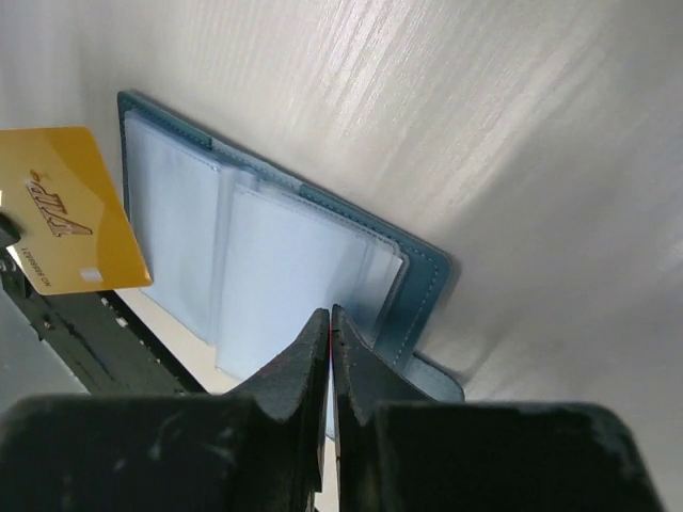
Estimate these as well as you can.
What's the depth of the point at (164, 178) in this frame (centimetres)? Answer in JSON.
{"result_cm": 17.6}
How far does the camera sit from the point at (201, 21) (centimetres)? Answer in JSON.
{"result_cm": 14.5}
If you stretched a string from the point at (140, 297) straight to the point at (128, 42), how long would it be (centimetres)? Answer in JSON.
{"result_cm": 13.6}
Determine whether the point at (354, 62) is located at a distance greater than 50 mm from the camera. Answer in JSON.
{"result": true}
